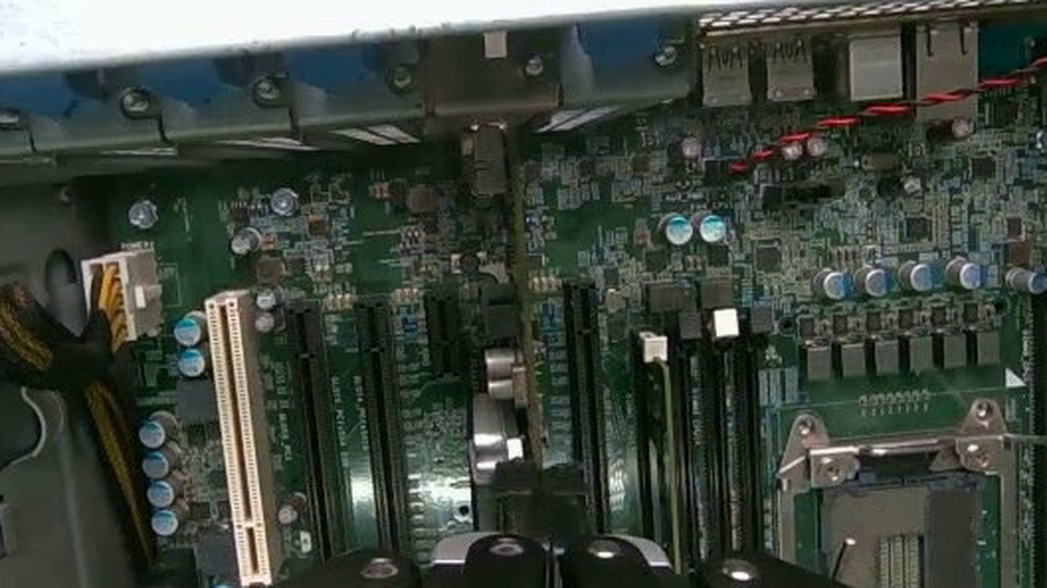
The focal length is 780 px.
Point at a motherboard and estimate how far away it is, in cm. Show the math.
Location: (768, 345)
Edges: (163, 307), (1036, 353)
Span in pixels = sqrt((1036 - 163)^2 + (353 - 307)^2) = 874 px
Actual span: about 26.7 cm
Distance from the camera = focal length * actual span / span in pixels = 780 * 26.7 / 874 = 23.8 cm
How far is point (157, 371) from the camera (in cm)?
23.3
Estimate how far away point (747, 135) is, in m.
0.229
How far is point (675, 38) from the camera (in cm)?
12.0
